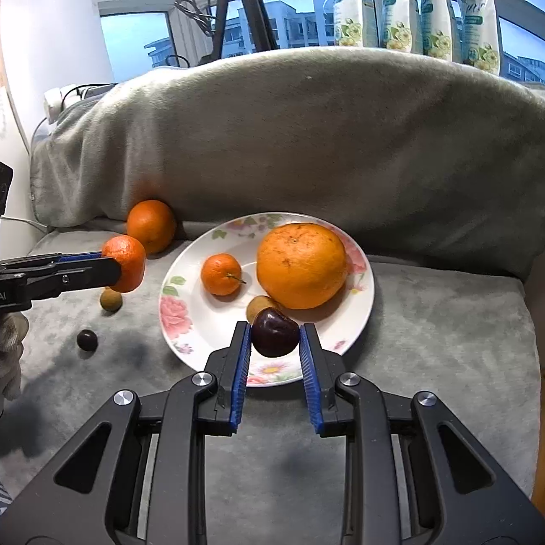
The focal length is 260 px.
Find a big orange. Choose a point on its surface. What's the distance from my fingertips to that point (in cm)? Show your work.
Where the fingertips would meet: at (274, 336), depth ≈ 12.9 cm
Big orange: at (301, 260), depth ≈ 17.6 cm
Forward = object depth - fingertip depth = 17.6 - 12.9 = 4.7 cm
Right of the fingertips ≈ 1.9 cm
Down from the fingertips ≈ -4.0 cm
Distance = √(forward² + right² + down²) = √(4.7² + 1.9² + (-4.0)²) = 6.5 cm
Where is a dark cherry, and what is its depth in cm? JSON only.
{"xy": [275, 333], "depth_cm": 11.5}
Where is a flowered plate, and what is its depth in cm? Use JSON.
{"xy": [198, 320], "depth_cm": 20.7}
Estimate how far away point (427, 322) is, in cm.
18.3
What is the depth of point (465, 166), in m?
0.150
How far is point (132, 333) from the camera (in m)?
0.220
